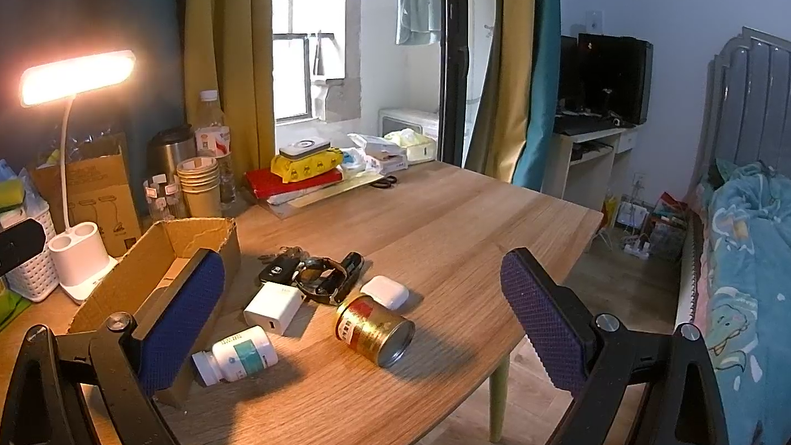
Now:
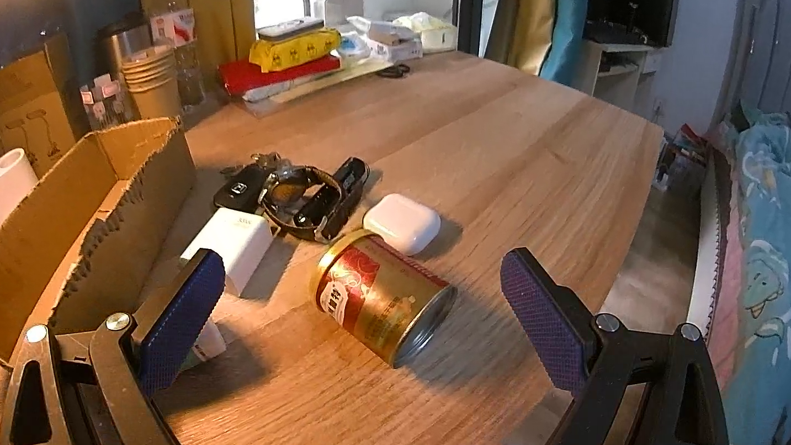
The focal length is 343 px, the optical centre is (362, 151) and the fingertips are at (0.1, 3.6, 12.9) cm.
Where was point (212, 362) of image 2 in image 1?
[265, 371]
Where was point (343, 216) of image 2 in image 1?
[347, 289]
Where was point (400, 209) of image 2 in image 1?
[383, 285]
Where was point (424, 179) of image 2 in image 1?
[401, 267]
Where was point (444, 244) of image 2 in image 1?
[410, 307]
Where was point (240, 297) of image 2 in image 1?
[282, 336]
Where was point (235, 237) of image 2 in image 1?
[280, 300]
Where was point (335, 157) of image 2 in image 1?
[340, 251]
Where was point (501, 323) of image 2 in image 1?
[442, 351]
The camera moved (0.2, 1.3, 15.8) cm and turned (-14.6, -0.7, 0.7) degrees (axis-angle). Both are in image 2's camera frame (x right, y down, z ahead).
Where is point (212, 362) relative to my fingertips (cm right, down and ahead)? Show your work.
Match in image 1: (265, 371)
Lens distortion: too large to triangulate
Estimated depth ~ 16.2 cm
Right of the camera ~ -9.0 cm
Down from the camera ~ 12.7 cm
Offset = (right, down, depth) - fingertips = (-9.0, 12.7, 16.2) - (0.1, 3.6, 12.9) = (-9.1, 9.1, 3.3) cm
Between the fingers? no
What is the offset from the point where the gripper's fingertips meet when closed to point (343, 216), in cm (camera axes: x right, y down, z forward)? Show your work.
Match in image 1: (347, 289)
Lens distortion: too large to triangulate
Estimated depth ~ 24.7 cm
Right of the camera = (x - centre x) * depth / focal length = (343 - 362) * 24.7 / 343 = -1.4 cm
Down from the camera = (y - centre y) * depth / focal length = (216 - 151) * 24.7 / 343 = 4.7 cm
Offset = (right, down, depth) - fingertips = (-1.4, 4.7, 24.7) - (0.1, 3.6, 12.9) = (-1.5, 1.1, 11.8) cm
Between the fingers? no
